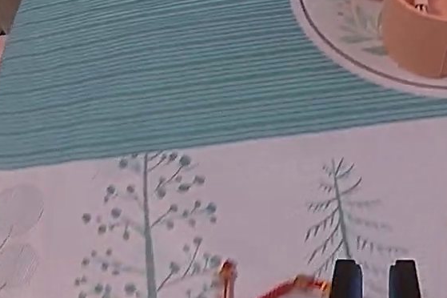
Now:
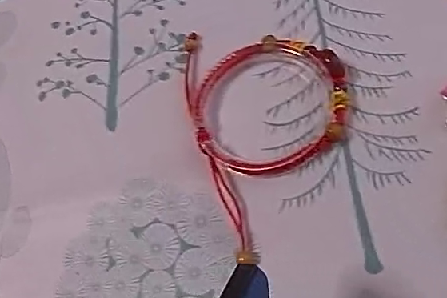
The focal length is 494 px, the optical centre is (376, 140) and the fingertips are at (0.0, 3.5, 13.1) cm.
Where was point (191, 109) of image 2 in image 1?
out of view
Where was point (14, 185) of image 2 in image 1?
out of view
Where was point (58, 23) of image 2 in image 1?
[89, 216]
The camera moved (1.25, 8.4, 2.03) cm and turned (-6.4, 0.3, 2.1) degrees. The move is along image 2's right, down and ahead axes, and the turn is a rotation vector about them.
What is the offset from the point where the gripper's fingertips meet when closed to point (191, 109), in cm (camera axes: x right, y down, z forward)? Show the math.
Same point in image 1: out of view, so can't triangulate
Depth by eye: about 19.5 cm
Right of the camera: about -7.7 cm
Down from the camera: about -1.3 cm
Offset = (right, down, depth) - fingertips = (-7.7, -1.3, 19.5) - (0.0, 3.5, 13.1) = (-7.7, -4.8, 6.4) cm
Is that point where the fingertips would close? no
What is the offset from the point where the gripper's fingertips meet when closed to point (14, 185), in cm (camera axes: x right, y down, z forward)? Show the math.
Same point in image 1: out of view, so can't triangulate
Depth by eye: about 18.2 cm
Right of the camera: about -16.7 cm
Down from the camera: about 2.1 cm
Offset = (right, down, depth) - fingertips = (-16.7, 2.1, 18.2) - (0.0, 3.5, 13.1) = (-16.7, -1.4, 5.1) cm
Is that point where the fingertips would close? no
